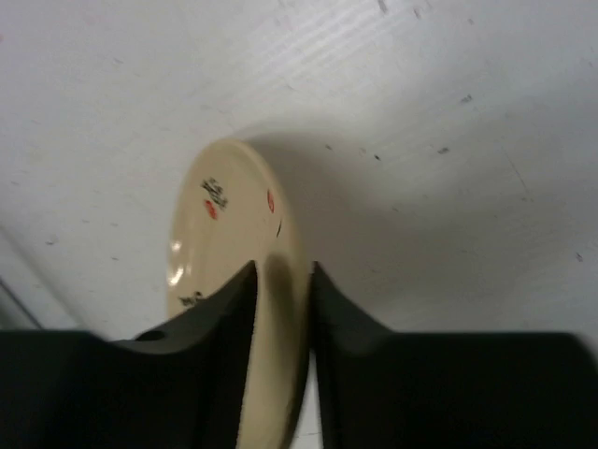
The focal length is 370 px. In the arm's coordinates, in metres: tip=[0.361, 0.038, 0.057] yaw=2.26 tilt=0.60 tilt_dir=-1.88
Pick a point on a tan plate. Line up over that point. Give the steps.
Tan plate: at (234, 219)
Where the gripper would land: (321, 226)
Gap right in the image: about -0.037 m
Gap up in the image: about 0.009 m
Image right, in the arm's axes = (cos(yaw), sin(yaw)) = (cos(2.26), sin(2.26)) = (-0.636, 0.772)
Image up, in the arm's axes = (-sin(yaw), cos(yaw)) = (-0.772, -0.636)
Move = gap right * image right + gap up * image up = -0.037 * (-0.636, 0.772) + 0.009 * (-0.772, -0.636) = (0.017, -0.034) m
Target = tip + move = (0.361, 0.038) + (0.017, -0.034) = (0.378, 0.004) m
Length of the move = sqrt(0.017^2 + (-0.034)^2) = 0.038 m
Lined up before moving (within 0.02 m)? 0.038 >= 0.02, so no
